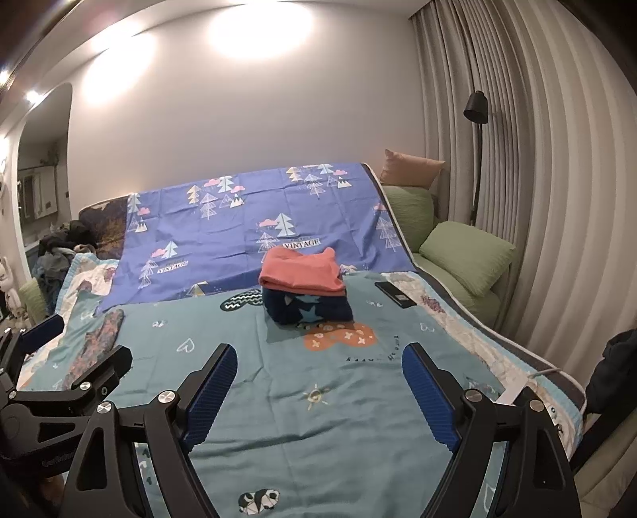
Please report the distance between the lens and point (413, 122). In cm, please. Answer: ~131.5 centimetres
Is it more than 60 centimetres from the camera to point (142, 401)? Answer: no
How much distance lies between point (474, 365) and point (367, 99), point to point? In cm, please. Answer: ~152.9 centimetres
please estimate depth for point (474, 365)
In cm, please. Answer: ~42.9 centimetres
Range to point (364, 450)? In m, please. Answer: ~0.251 metres
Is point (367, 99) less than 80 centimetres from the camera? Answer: no
